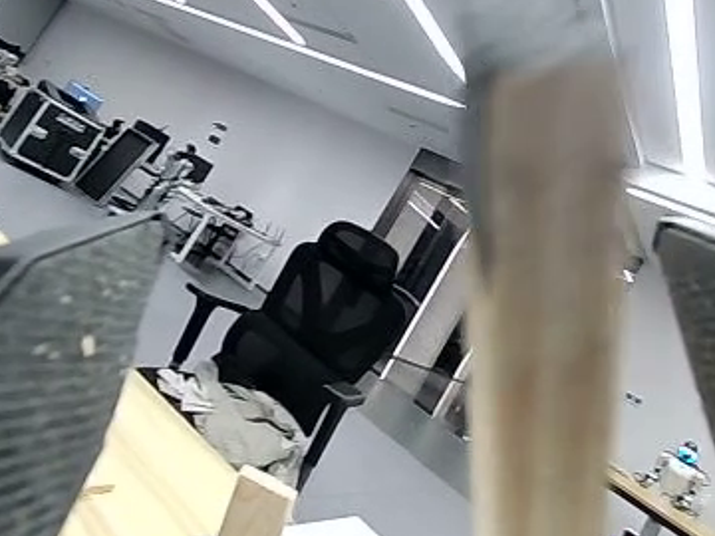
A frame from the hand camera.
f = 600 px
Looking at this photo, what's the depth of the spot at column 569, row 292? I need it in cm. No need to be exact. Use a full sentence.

Seen from the camera, the spot at column 569, row 292 lies at a depth of 8 cm.

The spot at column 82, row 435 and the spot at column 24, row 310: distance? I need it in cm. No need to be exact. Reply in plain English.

Straight-line distance, the spot at column 82, row 435 to the spot at column 24, row 310: 2 cm.

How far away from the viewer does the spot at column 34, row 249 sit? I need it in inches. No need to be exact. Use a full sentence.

In camera coordinates, the spot at column 34, row 249 has a depth of 3 in.

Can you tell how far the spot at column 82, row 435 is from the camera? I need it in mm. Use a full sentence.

The range from the camera to the spot at column 82, row 435 is 75 mm.

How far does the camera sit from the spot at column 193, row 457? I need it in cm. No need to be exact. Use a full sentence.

The distance from the camera to the spot at column 193, row 457 is 97 cm.

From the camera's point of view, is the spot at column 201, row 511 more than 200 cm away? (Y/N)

N

